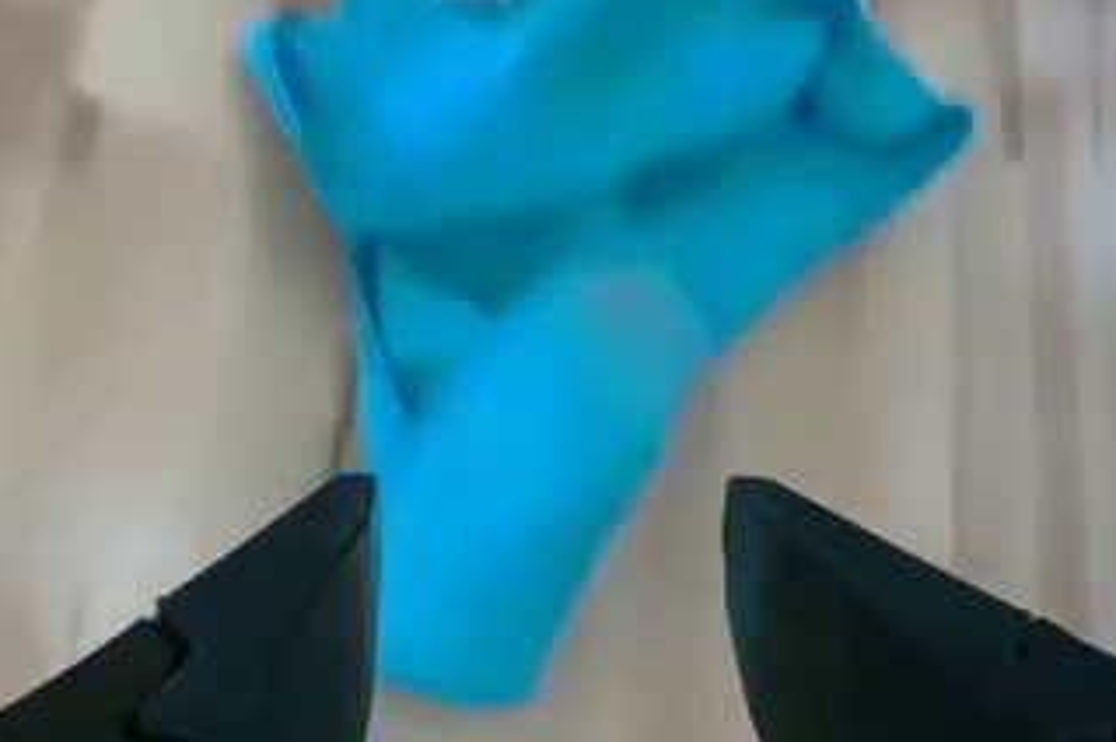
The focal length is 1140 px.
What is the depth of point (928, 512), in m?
0.383
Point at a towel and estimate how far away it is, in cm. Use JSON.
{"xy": [582, 243], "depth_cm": 31.4}
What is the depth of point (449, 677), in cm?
26.6
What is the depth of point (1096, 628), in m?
0.408
